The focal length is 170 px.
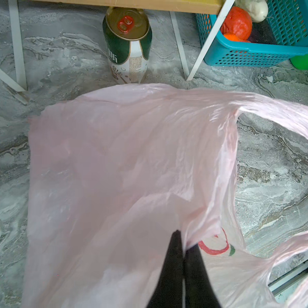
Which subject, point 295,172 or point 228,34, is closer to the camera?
point 228,34

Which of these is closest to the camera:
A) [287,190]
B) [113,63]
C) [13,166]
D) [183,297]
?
[183,297]

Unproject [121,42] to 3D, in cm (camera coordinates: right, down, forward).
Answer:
(-3.9, -13.5, 22.5)

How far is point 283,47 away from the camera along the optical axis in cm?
27.4

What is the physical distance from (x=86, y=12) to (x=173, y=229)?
1.291ft

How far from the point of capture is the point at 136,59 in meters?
0.249

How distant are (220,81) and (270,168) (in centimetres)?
21.8

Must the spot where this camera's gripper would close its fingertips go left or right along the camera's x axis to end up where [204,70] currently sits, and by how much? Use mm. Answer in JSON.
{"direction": "right", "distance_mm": 98}

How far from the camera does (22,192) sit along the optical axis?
0.950 feet

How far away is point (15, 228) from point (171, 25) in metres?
0.434

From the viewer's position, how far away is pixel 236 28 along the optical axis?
1.022 ft

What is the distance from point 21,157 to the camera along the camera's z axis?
11.66 inches

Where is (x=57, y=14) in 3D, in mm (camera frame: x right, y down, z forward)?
(-169, -236, 336)

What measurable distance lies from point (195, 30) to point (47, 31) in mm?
291

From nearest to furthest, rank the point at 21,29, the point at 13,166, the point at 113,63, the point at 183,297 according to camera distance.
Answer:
the point at 183,297
the point at 113,63
the point at 13,166
the point at 21,29

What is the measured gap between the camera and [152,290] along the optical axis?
6.79 inches

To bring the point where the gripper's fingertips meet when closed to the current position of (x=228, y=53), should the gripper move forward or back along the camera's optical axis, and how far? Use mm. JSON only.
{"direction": "forward", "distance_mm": 206}

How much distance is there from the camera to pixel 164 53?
0.354m

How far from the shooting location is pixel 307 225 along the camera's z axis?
339 millimetres

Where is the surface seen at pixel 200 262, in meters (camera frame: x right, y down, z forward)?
(0.019, 0.041, 0.070)

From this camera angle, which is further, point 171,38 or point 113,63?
point 171,38

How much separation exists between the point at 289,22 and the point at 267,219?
16.85 inches

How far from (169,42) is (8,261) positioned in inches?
16.96

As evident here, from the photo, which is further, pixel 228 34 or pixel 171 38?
pixel 171 38

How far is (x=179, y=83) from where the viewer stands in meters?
0.349

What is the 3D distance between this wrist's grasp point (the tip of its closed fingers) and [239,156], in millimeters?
301

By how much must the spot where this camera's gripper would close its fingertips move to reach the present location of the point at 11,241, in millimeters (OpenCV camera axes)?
(-204, 63, 185)
